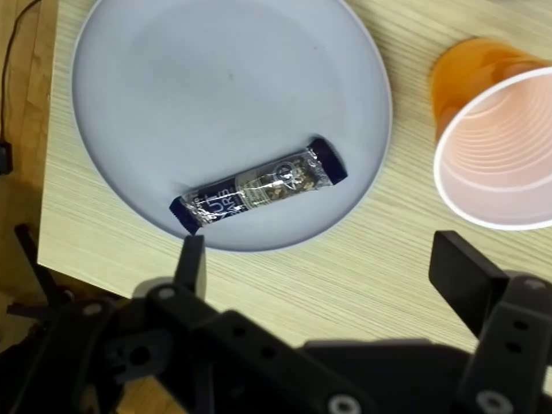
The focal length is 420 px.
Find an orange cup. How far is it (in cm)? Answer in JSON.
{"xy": [518, 102], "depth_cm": 27.9}
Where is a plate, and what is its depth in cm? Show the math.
Location: (214, 79)
Opposite edges: (77, 125), (390, 125)
Span in pixels = 390 - 77 = 313 px
Actual span ≈ 26.5 cm
Depth = focal length * actual span / span in pixels = 420 * 26.5 / 313 = 35.6 cm
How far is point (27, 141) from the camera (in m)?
1.321
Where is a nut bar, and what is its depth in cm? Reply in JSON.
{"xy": [306, 171], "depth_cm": 35.3}
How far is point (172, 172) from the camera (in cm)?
39.3
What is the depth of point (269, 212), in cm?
39.9
